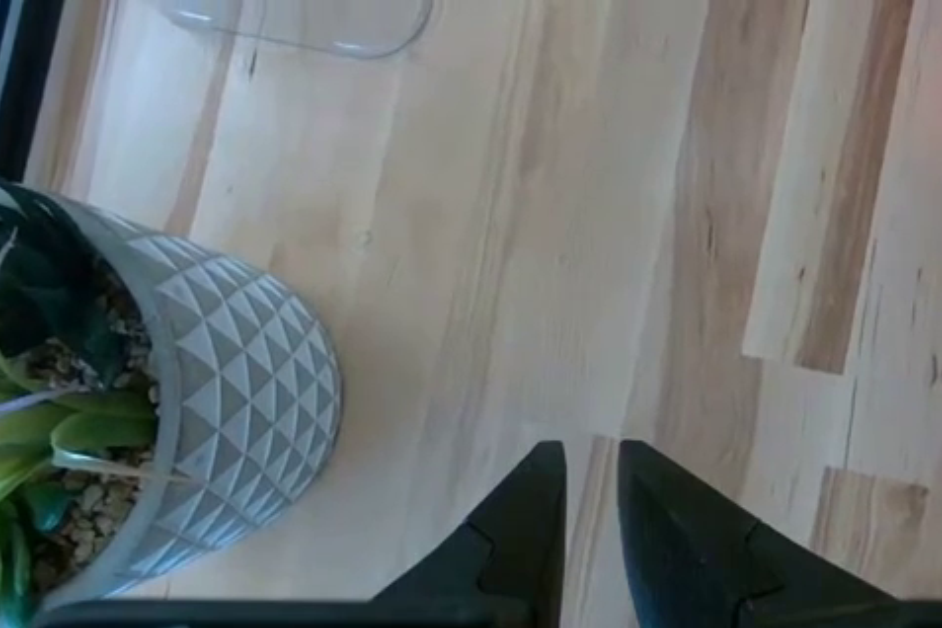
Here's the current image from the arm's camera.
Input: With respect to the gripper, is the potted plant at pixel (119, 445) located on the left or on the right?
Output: Left
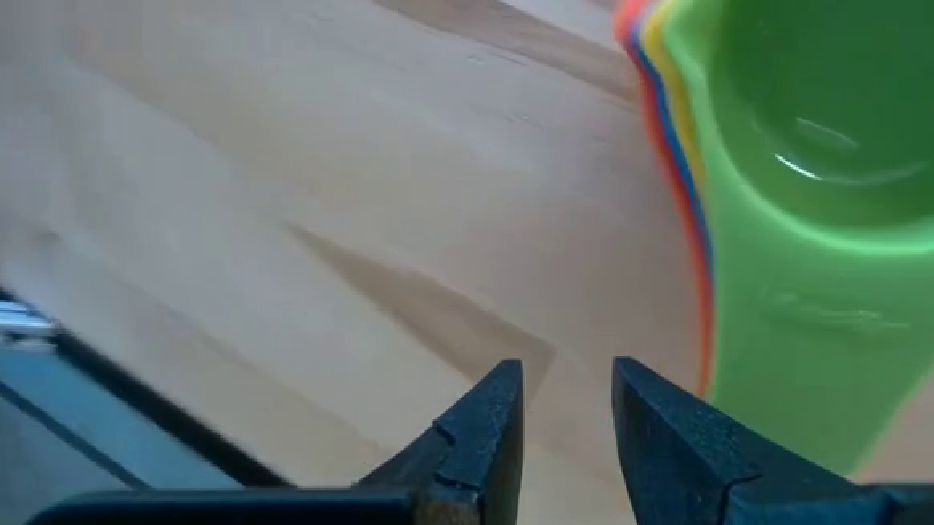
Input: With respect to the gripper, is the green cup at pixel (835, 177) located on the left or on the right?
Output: Right
